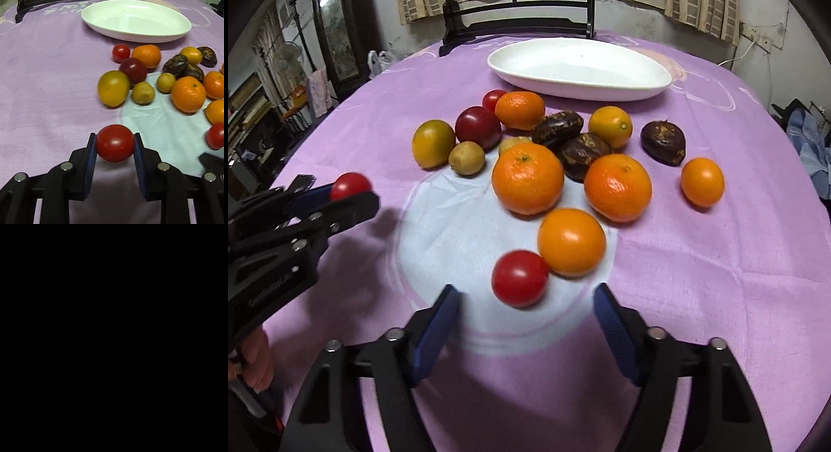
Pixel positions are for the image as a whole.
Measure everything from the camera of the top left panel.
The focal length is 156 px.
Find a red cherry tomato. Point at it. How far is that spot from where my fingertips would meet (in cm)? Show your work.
Where the fingertips would meet: at (113, 138), depth ≈ 13.1 cm
Red cherry tomato: at (115, 147), depth ≈ 9.8 cm
Ahead = object depth − fingertip depth = 9.8 − 13.1 = -3.3 cm
Right of the fingertips ≈ 0.1 cm
Down from the fingertips ≈ -0.3 cm
Distance = √(ahead² + right² + down²) = √((-3.3)² + 0.1² + (-0.3)²) = 3.3 cm
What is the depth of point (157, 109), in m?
0.187
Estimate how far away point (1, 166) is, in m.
0.127
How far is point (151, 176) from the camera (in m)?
0.070
